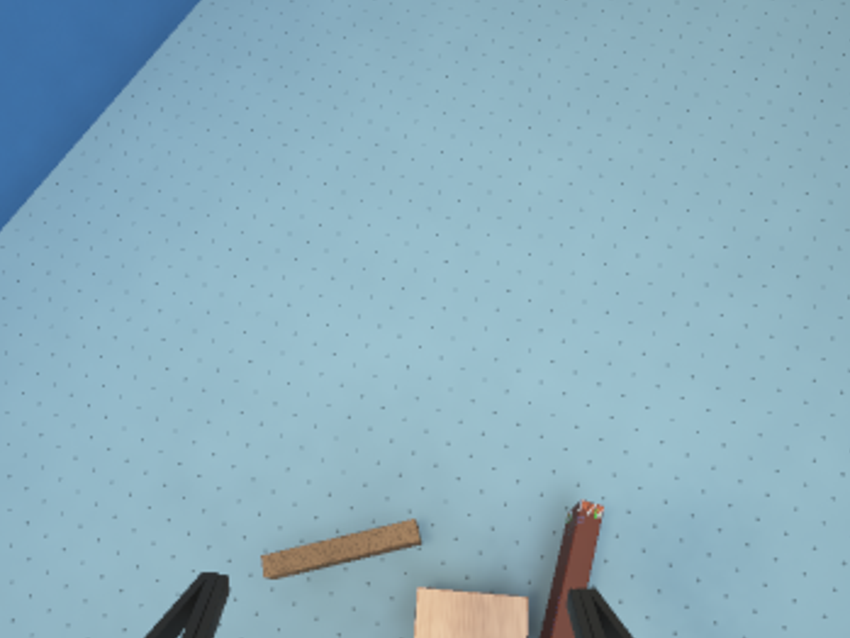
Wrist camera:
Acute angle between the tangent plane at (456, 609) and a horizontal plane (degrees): 0 deg
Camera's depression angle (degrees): 65 deg
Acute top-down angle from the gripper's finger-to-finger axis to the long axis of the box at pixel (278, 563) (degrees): 15 deg
